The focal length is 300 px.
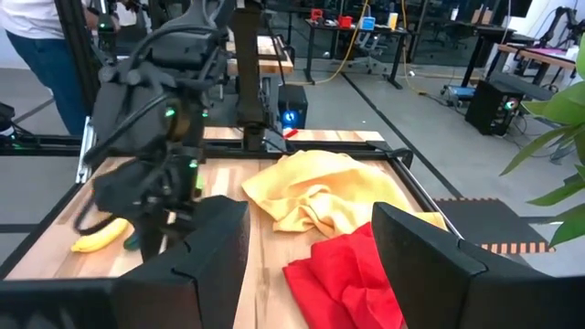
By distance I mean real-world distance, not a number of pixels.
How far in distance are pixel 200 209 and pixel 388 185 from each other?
43.5cm

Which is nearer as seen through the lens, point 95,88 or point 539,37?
point 95,88

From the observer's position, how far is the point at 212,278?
6.8cm

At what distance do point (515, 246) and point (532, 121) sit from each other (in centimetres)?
240.0

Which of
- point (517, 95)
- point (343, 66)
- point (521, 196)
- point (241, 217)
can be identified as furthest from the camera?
point (343, 66)

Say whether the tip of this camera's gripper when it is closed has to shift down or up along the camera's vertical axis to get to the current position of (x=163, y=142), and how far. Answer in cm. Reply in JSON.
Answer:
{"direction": "up", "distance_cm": 3.7}

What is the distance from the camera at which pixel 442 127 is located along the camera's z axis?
10.547 ft

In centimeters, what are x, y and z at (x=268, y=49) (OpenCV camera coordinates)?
(-13.9, -69.7, 184.5)

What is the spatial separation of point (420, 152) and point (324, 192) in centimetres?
237.0

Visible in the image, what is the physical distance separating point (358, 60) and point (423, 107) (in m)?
1.489

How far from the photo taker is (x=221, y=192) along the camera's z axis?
24.81 inches

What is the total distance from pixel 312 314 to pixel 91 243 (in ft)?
1.171

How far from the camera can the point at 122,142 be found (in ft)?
0.836

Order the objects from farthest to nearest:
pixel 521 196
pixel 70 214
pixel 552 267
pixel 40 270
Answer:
pixel 521 196 → pixel 552 267 → pixel 70 214 → pixel 40 270

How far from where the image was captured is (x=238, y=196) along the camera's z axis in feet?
2.043

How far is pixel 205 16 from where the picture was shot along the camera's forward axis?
0.338m

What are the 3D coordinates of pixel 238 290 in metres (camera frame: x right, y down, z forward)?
(-0.016, 0.039, 0.090)

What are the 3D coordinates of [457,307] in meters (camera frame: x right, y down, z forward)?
(0.035, 0.030, 0.061)

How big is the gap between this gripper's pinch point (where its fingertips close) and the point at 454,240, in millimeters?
47

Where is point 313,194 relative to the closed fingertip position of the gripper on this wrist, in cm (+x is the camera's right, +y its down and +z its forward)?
(3.6, 4.6, 48.6)

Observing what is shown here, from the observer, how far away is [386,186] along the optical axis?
2.031 ft

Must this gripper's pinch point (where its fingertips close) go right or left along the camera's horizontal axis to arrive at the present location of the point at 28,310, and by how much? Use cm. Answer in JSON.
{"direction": "left", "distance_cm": 4.1}

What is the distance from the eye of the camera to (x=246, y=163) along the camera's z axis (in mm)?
733

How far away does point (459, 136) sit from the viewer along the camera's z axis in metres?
3.064

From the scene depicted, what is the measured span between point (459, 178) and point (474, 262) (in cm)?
266.1

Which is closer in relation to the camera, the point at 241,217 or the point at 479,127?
the point at 241,217

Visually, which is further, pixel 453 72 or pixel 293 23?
pixel 453 72
